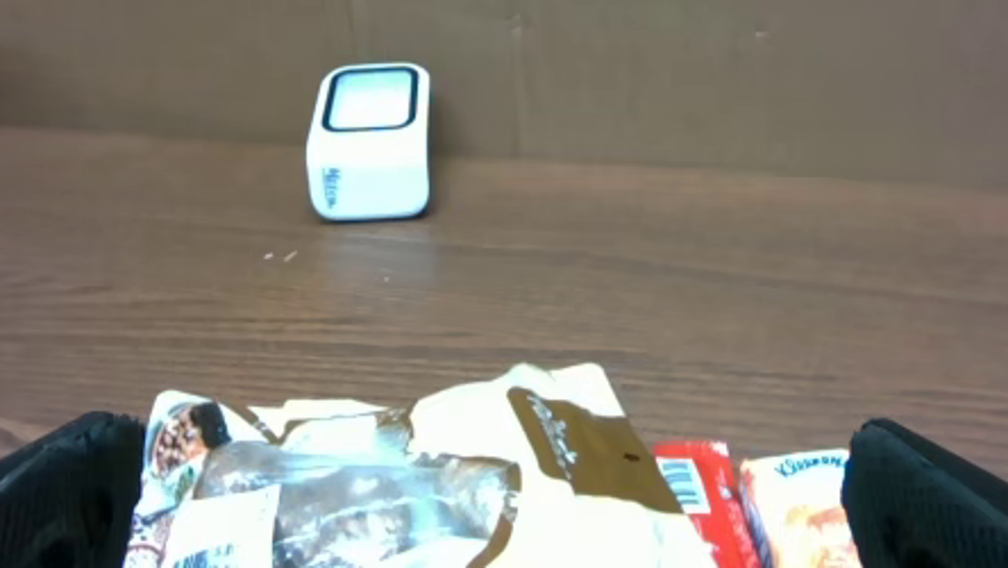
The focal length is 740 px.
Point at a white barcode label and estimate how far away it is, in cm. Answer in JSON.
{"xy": [679, 471], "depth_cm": 31.7}
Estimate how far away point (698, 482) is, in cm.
30.9
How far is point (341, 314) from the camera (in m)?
0.451
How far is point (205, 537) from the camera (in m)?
0.260
